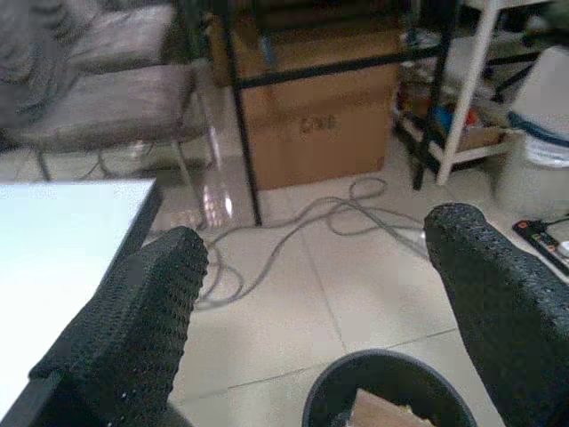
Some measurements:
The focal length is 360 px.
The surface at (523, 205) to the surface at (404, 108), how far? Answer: Around 57.4 centimetres
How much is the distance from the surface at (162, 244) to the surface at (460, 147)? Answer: Around 132.3 centimetres
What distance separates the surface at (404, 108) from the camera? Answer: Around 142.8 centimetres
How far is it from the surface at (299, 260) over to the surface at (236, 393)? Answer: Around 40.0 centimetres
